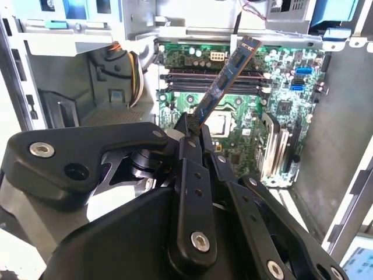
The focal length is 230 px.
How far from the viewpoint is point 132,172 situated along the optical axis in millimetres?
107

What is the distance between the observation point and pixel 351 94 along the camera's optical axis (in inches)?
10.98

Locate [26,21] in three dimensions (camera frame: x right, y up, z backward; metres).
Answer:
(-0.131, 0.098, -0.187)

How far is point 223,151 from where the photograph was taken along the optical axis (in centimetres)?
40.3

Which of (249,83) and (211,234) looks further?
(249,83)

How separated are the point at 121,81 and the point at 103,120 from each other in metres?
0.086

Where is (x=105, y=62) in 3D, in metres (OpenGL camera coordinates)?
(-0.124, 0.118, -0.352)

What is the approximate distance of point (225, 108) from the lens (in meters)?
0.365

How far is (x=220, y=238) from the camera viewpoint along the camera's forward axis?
0.248 ft

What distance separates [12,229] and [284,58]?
352 mm

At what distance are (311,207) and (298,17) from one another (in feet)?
0.943

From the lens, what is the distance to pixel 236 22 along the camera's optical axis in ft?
0.984

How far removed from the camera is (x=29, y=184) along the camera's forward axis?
0.063m

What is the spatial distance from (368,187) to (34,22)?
1.139 ft

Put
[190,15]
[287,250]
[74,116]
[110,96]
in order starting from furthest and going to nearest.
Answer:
[110,96], [190,15], [74,116], [287,250]

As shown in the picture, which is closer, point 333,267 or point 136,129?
point 333,267

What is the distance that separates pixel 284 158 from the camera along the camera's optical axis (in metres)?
0.397
